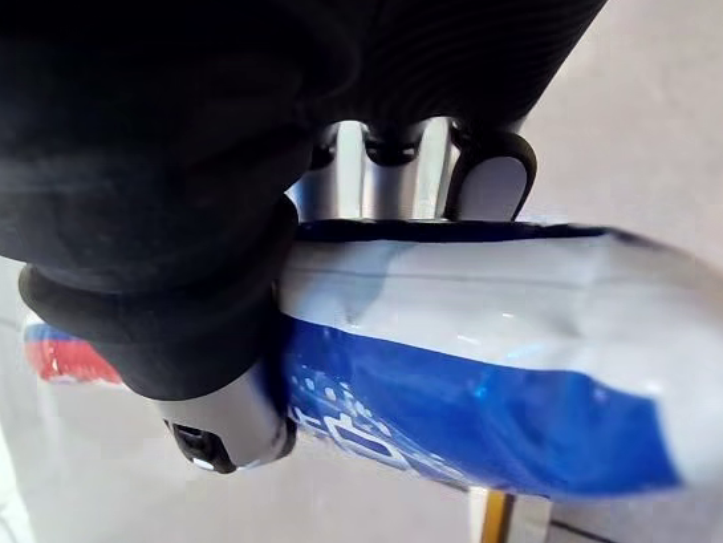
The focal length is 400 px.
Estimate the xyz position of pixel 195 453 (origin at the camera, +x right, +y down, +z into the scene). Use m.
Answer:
(-0.037, 0.041, 0.088)

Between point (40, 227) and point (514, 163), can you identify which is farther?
point (514, 163)

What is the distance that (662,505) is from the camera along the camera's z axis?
36.6cm

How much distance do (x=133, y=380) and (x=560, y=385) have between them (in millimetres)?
72

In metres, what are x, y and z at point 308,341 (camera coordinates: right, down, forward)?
(-0.010, 0.013, 0.075)

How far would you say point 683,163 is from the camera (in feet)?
1.025

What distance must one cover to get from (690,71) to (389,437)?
0.368m

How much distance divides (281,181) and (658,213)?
14.17 inches

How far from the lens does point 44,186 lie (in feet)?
0.155

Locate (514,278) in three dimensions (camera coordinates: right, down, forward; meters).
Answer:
(0.023, 0.001, 0.062)

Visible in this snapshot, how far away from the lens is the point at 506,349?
0.194 ft

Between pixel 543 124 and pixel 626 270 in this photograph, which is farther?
pixel 543 124

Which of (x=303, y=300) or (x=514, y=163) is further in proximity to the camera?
(x=514, y=163)

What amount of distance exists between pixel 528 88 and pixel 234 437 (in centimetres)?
9.4

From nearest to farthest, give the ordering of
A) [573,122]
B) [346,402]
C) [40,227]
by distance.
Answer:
[40,227] → [346,402] → [573,122]

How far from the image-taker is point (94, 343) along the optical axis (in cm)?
6.6

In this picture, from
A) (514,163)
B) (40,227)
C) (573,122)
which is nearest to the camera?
(40,227)

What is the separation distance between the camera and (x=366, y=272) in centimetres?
7.2

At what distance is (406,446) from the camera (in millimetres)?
69

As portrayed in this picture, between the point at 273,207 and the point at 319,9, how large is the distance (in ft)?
0.100

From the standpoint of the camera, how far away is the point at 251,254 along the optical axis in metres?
0.067

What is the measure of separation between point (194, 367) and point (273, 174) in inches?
1.48

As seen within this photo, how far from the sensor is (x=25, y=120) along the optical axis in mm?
42
